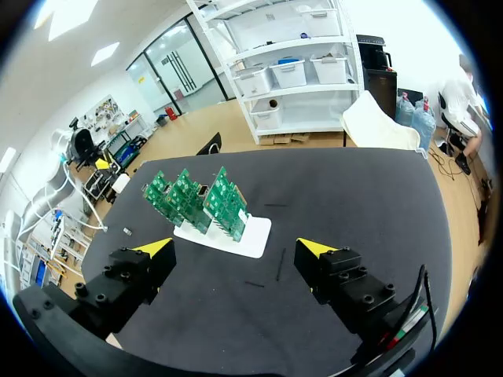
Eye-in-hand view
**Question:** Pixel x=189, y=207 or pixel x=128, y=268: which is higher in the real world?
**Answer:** It's pixel x=128, y=268.

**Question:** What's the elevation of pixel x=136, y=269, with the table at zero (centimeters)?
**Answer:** It's 22.5 centimetres up.

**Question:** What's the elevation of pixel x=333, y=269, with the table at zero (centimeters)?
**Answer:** It's 18.8 centimetres up.

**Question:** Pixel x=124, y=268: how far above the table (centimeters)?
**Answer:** Its height is 22.9 centimetres.

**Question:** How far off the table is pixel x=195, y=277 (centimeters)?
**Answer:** Its height is 0.0 centimetres.

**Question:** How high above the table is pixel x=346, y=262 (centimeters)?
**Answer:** Its height is 18.7 centimetres.

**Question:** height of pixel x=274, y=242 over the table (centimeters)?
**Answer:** It's 0.0 centimetres up.

